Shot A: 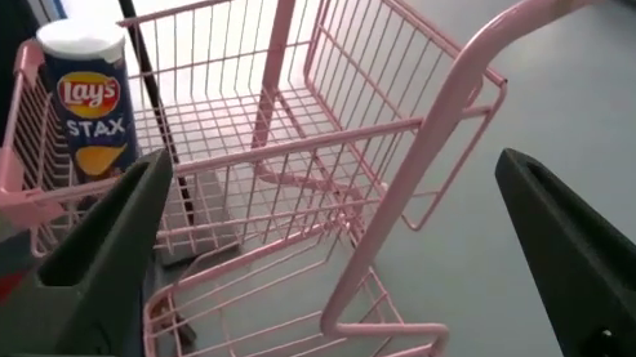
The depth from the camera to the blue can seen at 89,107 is 37.6 centimetres.
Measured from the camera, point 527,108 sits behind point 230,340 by 73.8 centimetres.
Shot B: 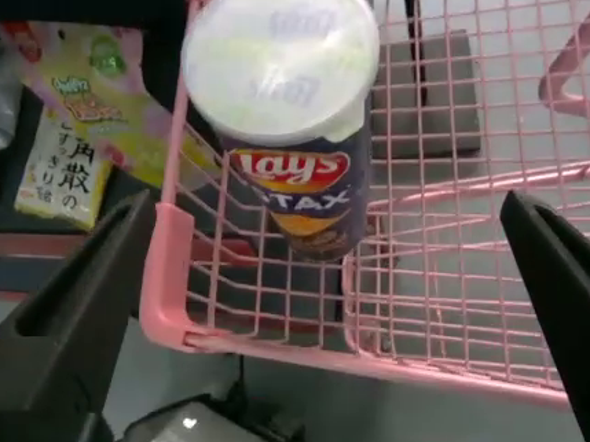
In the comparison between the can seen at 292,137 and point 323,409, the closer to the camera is the can seen at 292,137.
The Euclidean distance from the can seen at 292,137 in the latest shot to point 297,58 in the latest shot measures 2.7 centimetres.
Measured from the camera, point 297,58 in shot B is 15.1 centimetres away.
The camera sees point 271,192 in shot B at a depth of 21.4 centimetres.
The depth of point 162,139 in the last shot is 41.7 centimetres.
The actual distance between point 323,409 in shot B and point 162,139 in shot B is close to 72.7 centimetres.
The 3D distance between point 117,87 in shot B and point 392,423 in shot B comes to 79.9 centimetres.
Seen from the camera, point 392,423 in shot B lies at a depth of 88.3 centimetres.
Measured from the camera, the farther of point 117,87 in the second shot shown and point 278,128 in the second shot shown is point 117,87 in the second shot shown.
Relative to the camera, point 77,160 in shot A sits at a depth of 41.3 centimetres.
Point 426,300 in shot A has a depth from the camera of 109.6 centimetres.
